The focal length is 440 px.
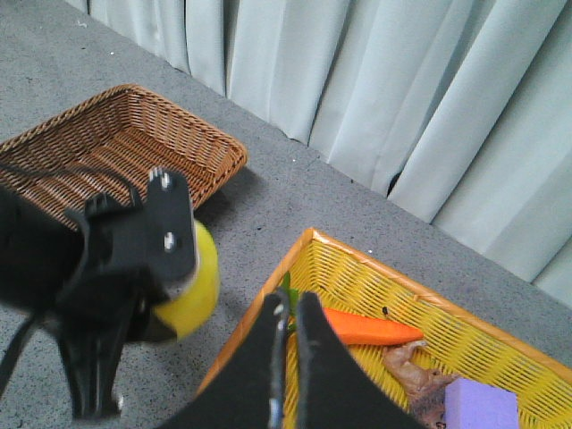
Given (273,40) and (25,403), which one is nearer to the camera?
(25,403)

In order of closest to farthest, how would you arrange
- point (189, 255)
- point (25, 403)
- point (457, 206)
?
point (189, 255) < point (25, 403) < point (457, 206)

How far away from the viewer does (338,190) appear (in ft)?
2.28

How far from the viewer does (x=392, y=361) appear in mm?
486

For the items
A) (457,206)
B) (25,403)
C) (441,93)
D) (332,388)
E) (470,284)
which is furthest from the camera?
(457,206)

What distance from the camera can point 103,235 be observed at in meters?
0.27

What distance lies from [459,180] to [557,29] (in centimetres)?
22.5

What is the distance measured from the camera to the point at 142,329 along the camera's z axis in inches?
11.42

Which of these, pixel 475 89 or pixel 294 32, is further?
pixel 294 32

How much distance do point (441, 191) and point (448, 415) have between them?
30.4 centimetres

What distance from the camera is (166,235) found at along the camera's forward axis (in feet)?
0.81

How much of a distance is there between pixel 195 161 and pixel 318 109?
215mm

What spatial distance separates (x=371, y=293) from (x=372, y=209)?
0.602 feet

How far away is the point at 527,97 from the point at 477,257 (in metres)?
0.24

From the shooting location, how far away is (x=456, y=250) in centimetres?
65.3

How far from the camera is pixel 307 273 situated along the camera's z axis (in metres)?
0.54

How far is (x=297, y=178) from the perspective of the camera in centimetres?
69.6

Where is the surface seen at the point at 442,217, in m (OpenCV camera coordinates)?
(0.238, 0.019, 0.682)

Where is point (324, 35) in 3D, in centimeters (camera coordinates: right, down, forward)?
(4.9, -23.6, 61.1)

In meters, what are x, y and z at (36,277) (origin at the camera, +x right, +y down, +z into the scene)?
(-0.129, 0.037, 0.225)

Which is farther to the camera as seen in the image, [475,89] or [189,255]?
[475,89]

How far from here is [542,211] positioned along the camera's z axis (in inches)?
21.88

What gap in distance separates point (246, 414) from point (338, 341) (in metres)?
0.03
